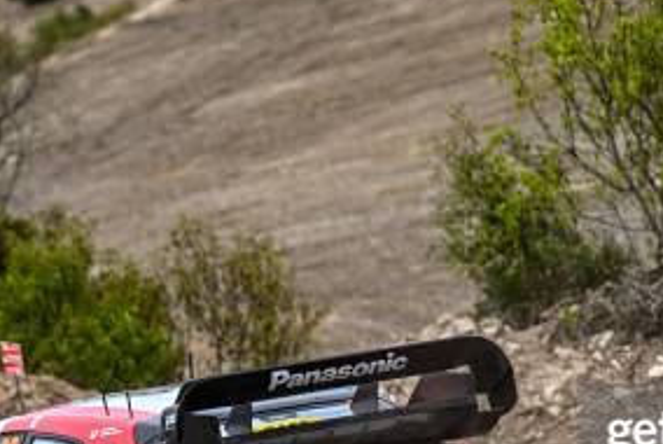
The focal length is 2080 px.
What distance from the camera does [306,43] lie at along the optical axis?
47876 mm

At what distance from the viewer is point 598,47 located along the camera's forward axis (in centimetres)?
1805

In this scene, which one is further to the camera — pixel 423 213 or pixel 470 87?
pixel 470 87

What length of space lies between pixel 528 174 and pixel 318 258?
13.1 m

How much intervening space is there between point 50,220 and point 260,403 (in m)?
20.3

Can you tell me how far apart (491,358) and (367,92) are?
3329cm

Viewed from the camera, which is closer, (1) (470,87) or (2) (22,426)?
(2) (22,426)

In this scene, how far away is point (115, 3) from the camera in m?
61.9

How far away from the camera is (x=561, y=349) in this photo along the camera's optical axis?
679 inches

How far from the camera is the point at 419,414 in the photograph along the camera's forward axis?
9.20 m

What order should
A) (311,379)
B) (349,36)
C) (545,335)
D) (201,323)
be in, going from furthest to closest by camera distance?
1. (349,36)
2. (201,323)
3. (545,335)
4. (311,379)

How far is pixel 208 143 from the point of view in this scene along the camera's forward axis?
4276 centimetres

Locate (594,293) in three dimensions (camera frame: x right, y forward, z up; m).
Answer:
(2.24, 17.62, -0.61)

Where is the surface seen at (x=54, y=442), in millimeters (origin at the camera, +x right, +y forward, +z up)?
(-1269, 9590, -1014)

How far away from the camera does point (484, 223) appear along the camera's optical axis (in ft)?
62.1

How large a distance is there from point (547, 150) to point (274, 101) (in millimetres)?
26145

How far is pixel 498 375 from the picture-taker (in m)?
9.44

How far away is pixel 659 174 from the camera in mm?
17721

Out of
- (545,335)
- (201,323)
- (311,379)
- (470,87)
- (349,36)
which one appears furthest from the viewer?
(349,36)

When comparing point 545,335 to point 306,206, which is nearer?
point 545,335

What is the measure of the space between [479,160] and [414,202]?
1448 centimetres

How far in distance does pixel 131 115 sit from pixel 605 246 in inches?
1170

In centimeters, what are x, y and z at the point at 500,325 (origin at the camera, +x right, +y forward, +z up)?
(152, 1864, -94)
